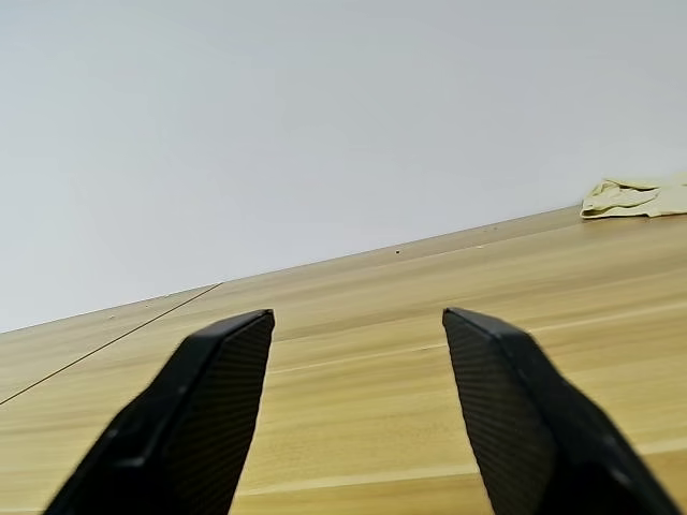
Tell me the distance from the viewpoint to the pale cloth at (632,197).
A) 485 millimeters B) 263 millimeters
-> A
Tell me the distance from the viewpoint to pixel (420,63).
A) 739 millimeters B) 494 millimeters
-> B
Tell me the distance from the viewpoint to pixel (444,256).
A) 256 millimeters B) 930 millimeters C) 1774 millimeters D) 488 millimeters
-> D
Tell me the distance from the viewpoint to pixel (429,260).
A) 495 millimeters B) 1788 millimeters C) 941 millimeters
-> A
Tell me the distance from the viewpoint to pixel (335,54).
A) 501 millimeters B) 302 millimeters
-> A
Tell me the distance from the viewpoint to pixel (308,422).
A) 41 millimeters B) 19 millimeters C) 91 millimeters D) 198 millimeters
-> D
